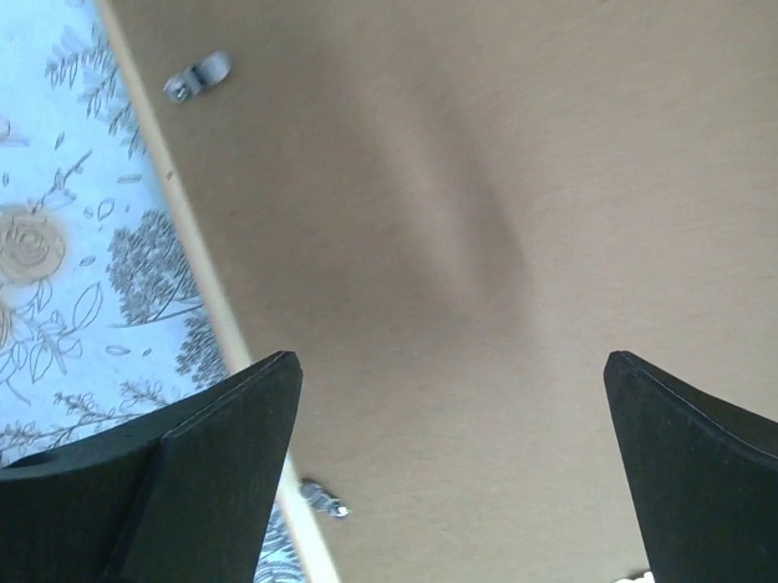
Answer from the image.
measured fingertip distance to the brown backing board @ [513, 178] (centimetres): 7.9
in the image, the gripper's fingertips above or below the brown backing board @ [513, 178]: below
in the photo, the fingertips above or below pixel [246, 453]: above
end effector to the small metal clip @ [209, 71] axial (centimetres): 8.7
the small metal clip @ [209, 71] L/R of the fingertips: left
